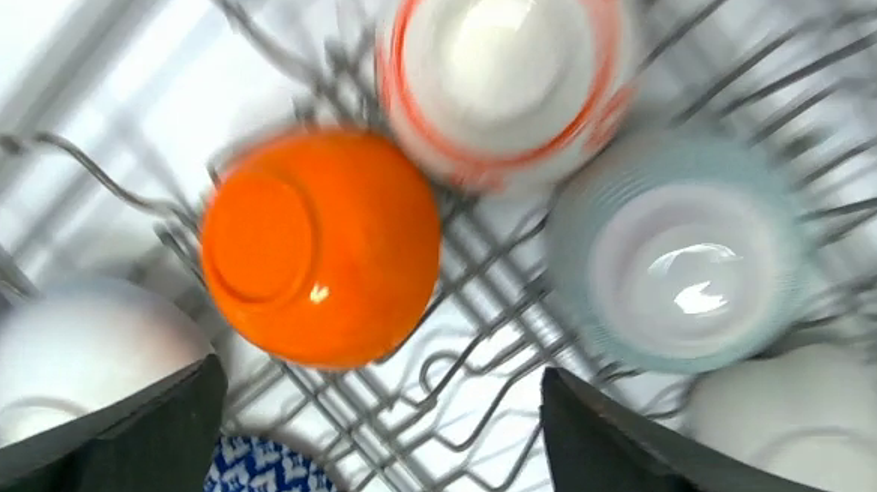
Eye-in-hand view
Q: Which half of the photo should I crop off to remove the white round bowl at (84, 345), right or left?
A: Left.
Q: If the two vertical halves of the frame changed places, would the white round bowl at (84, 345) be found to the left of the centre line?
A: No.
